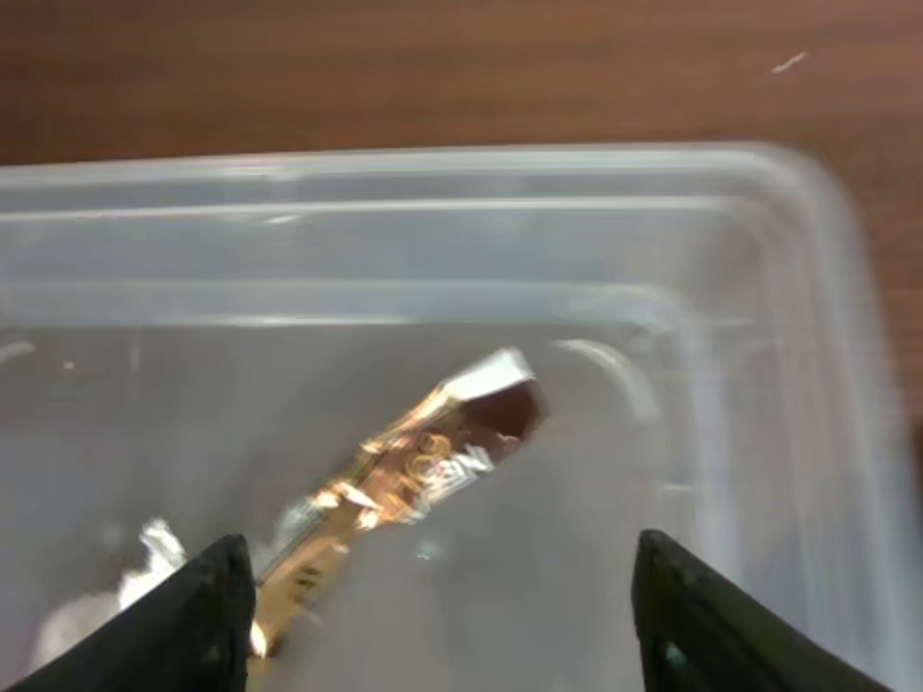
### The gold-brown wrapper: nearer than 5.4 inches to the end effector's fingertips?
yes

